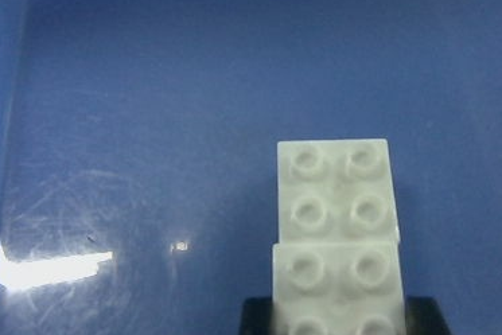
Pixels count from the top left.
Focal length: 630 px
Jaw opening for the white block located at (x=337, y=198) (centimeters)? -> It's about 3.1 centimeters across.
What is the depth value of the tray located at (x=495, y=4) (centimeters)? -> Roughly 23.9 centimeters from the viewpoint.
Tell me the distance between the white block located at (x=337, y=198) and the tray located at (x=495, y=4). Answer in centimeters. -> About 11.4 centimeters apart.
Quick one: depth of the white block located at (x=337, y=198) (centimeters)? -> That's 17.2 centimeters.
